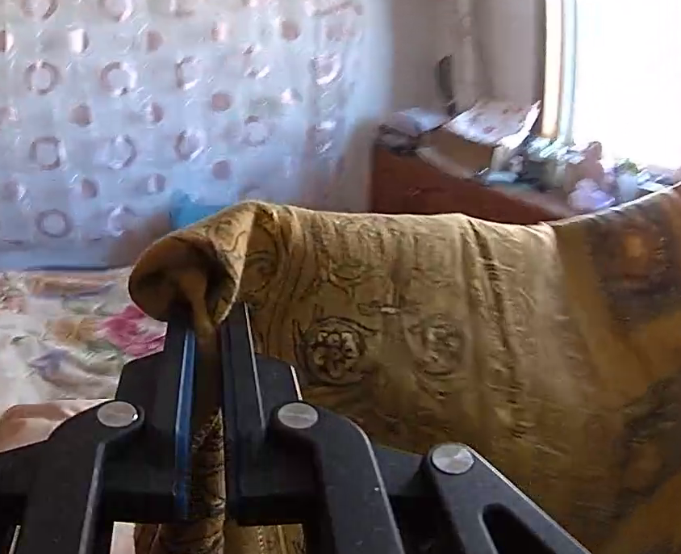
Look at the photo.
- How far does the camera sit from the floral cover at (43, 332)? [centimeters]
- around 103 centimetres
- Is the point at (479, 139) less than 100 centimetres from the camera?
- no
- What distance is the point at (318, 174) from the camera at? [centimeters]
- around 237 centimetres
